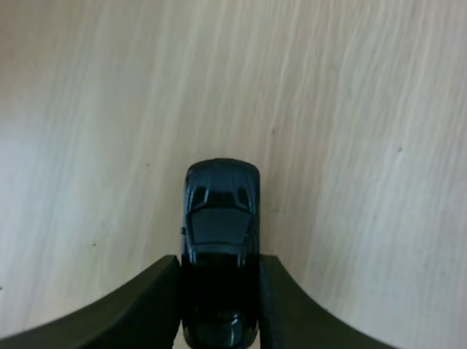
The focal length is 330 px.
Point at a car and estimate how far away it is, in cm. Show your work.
Pixel: (219, 257)
Edge pixels: (182, 257), (258, 257)
Size in the image = 258 - 182 = 76 px
True size ≈ 2.5 cm
Distance from the camera = focal length × true size / size in the image = 330 × 2.5 / 76 = 10.9 cm
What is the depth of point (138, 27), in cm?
14.0
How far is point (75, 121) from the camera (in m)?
0.139
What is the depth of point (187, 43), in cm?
14.0
